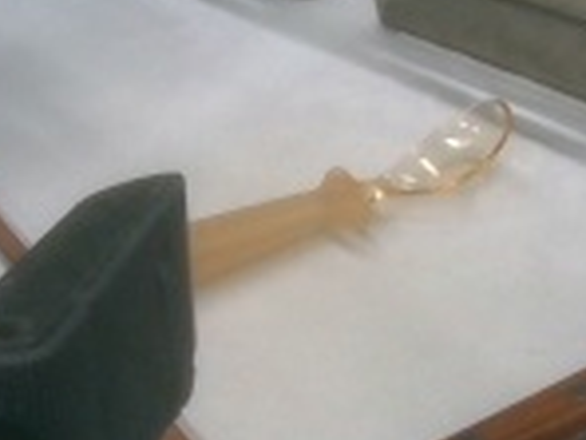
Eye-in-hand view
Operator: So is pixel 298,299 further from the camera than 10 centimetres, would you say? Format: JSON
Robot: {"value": true}
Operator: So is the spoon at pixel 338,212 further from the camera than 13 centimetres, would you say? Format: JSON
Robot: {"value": true}
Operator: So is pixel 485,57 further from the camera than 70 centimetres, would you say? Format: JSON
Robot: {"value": false}
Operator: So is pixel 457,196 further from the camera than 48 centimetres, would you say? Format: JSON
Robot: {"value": false}
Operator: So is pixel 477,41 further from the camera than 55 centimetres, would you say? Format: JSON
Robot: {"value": false}
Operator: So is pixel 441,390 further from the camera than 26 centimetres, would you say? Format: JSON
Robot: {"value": false}
